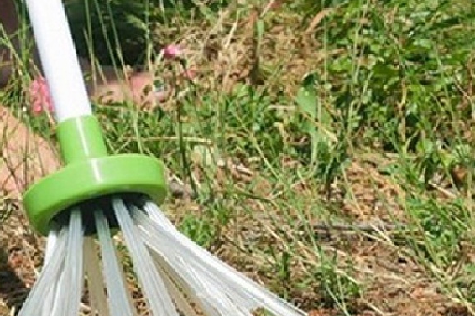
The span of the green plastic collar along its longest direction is 0.077 m.
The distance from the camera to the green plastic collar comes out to 1.183 m.
